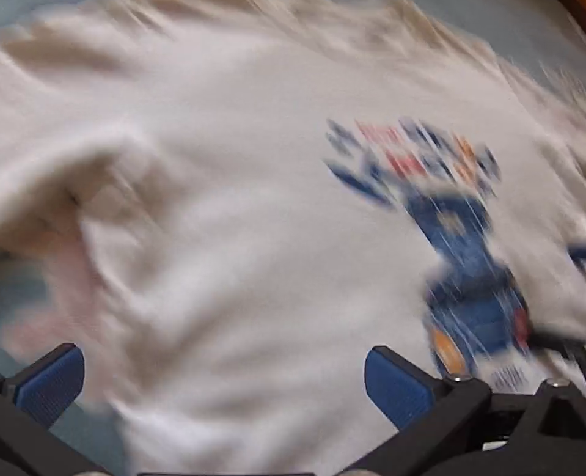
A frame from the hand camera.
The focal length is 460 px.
The range from the camera to point (362, 92) is 302 mm.
Measured from the camera, the closer of point (331, 394) and point (357, 28) is point (331, 394).
The distance from the camera to point (177, 313) is 180 mm.
The camera is separated from point (139, 237) by 190 mm.
